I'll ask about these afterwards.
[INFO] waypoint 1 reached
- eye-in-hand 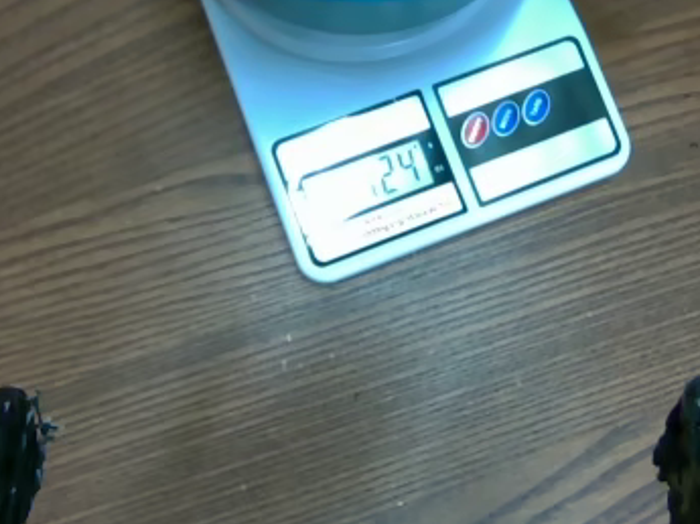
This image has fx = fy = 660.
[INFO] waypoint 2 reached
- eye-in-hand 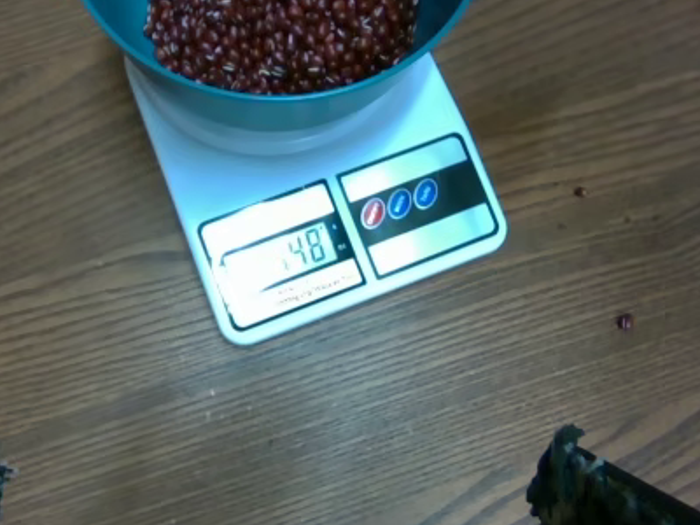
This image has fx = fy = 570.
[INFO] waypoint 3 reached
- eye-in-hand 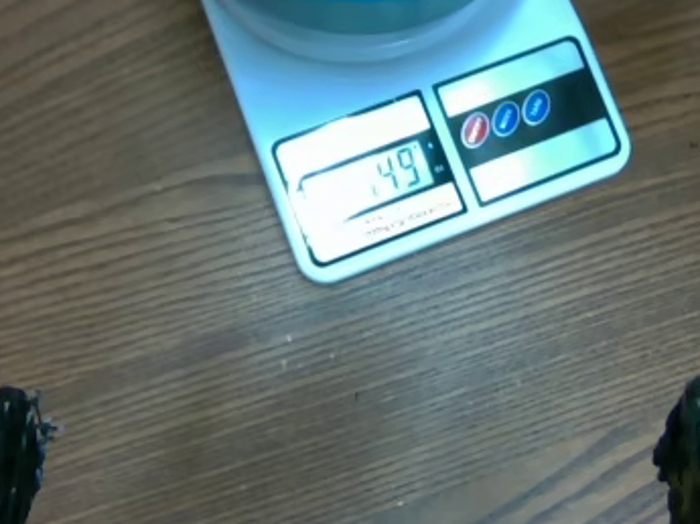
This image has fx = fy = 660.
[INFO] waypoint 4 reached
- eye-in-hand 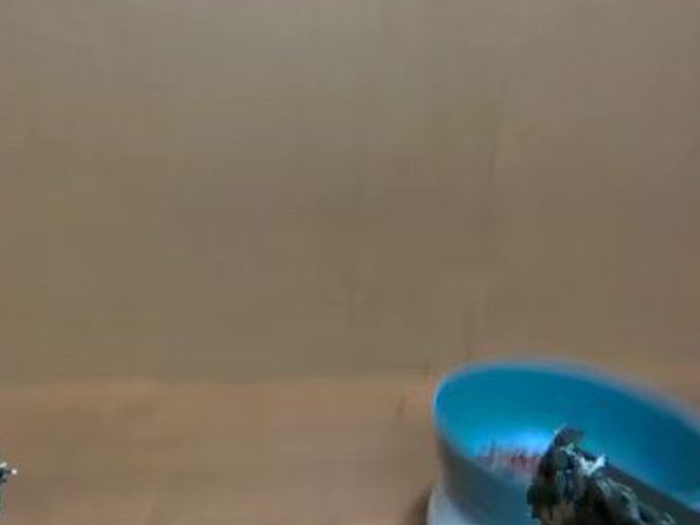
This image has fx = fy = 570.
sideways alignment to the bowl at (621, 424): right: 25.1 cm
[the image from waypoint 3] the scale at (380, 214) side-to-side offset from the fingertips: right: 0.8 cm
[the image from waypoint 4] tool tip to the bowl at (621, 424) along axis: 24.7 cm
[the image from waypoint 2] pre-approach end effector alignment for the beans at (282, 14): right: 0.4 cm, up: 6.2 cm
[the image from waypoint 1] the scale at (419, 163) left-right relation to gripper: right
